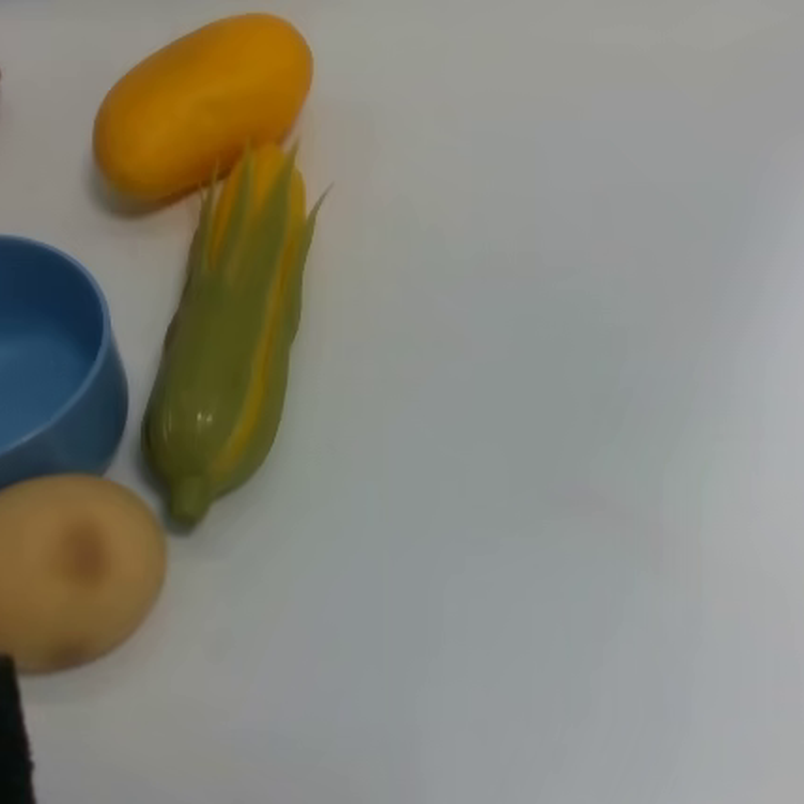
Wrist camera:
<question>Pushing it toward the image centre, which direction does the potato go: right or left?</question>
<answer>right</answer>
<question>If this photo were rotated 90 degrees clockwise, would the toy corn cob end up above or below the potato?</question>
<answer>below</answer>
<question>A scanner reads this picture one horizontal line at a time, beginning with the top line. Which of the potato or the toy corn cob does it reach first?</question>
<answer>the toy corn cob</answer>
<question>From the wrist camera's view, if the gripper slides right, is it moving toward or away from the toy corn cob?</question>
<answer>away from</answer>
